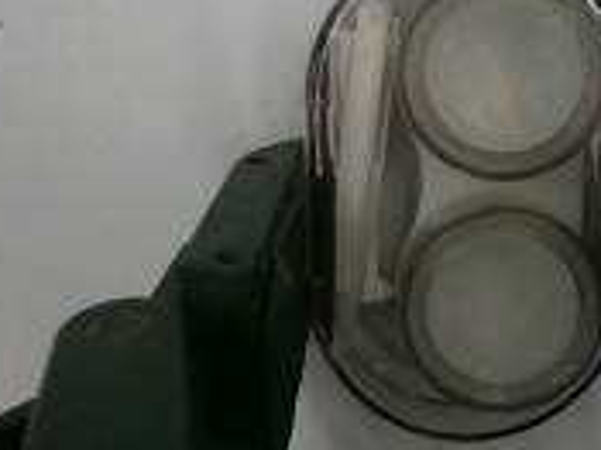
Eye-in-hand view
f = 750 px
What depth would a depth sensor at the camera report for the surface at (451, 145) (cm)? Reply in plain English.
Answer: 8.9 cm.
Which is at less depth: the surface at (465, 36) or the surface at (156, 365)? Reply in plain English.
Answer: It's the surface at (156, 365).
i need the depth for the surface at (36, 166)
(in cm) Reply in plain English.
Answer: I'd say 11.5 cm.
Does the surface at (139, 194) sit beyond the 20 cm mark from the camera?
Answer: Nope.
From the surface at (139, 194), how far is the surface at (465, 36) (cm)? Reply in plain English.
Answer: 5.4 cm or so.
